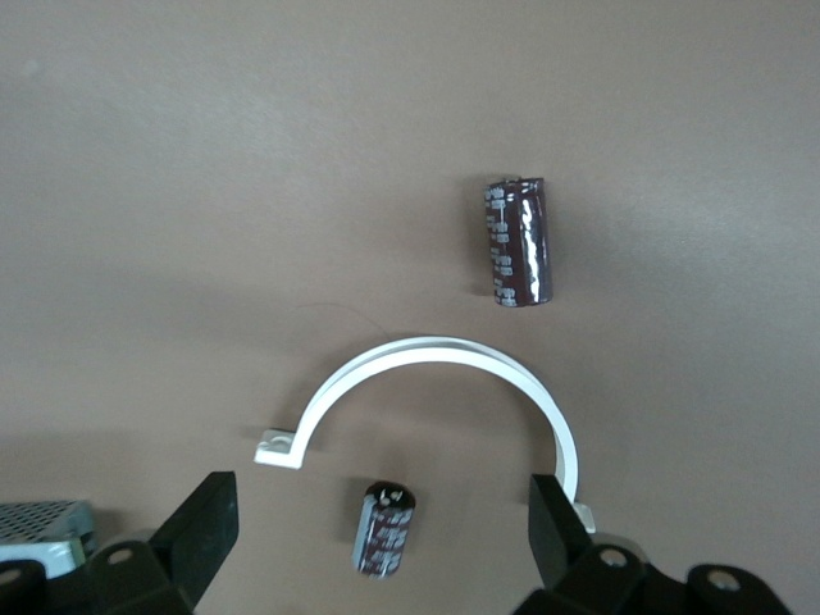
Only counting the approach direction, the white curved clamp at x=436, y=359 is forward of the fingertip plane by 99 mm.
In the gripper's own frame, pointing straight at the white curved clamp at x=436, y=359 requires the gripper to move up.
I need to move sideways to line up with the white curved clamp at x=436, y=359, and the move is 22 mm right.
